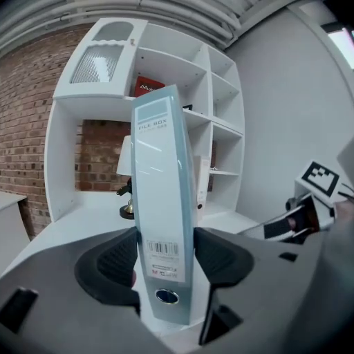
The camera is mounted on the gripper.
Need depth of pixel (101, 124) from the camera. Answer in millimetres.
522
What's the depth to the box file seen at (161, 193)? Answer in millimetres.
86
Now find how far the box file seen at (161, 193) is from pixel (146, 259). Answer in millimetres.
73
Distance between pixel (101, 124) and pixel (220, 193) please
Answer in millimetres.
949
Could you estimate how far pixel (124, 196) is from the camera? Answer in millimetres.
569
